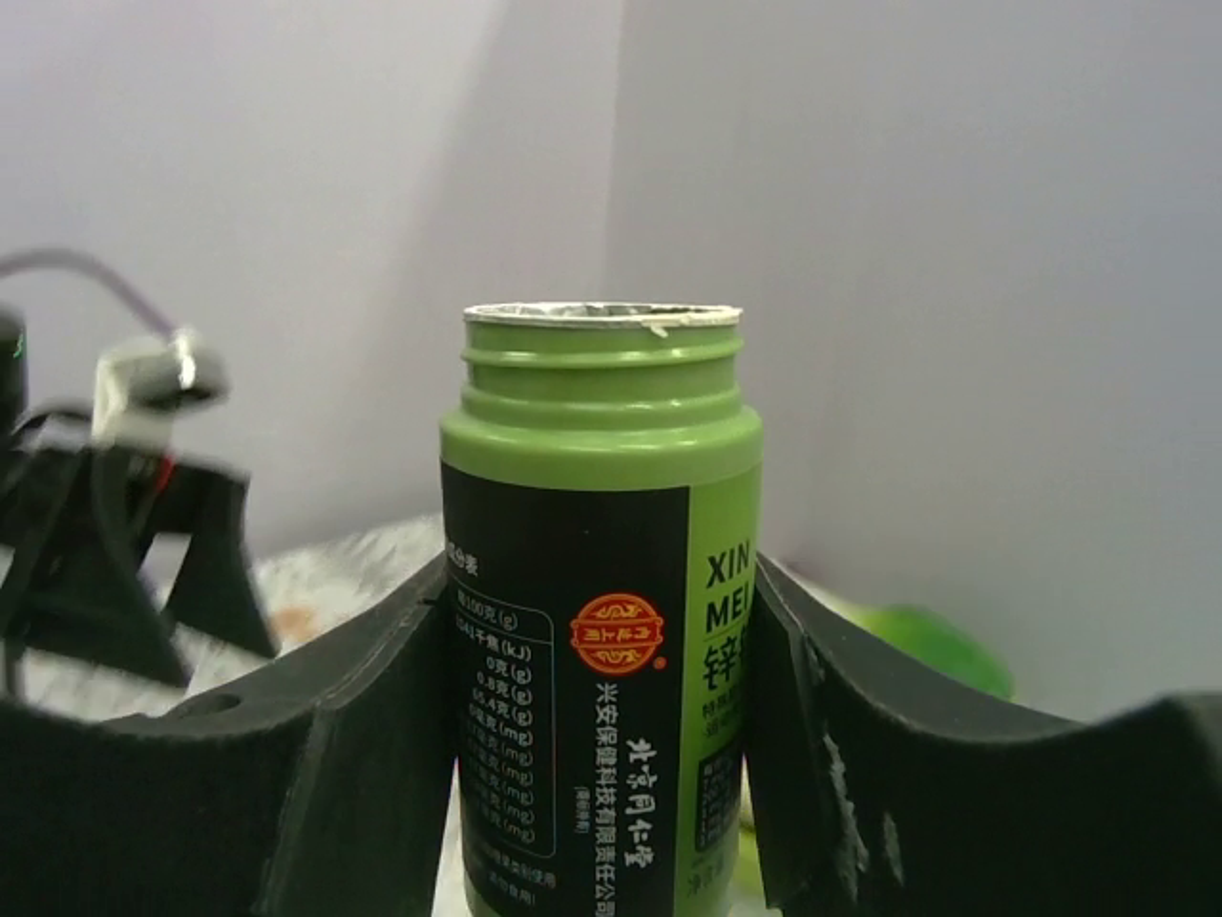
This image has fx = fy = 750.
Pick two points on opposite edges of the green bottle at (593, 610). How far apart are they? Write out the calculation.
True size ≈ 4.3 cm
Endpoints: (455, 610), (749, 610)
Apparent size = 749 - 455 = 294 px
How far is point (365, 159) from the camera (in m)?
0.80
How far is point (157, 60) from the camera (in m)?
0.66
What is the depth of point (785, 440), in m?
0.83
